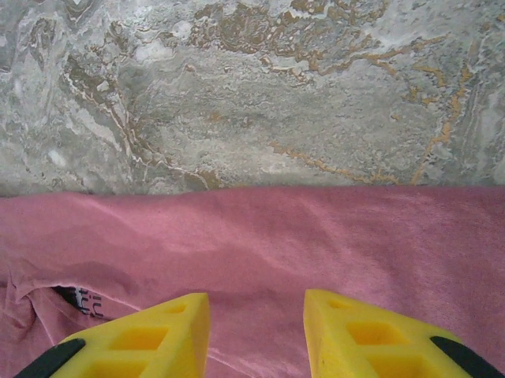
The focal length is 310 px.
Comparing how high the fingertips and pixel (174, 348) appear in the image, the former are higher.
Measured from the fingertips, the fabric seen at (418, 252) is 7.7 centimetres away.
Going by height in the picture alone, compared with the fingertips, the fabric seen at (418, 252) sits higher.
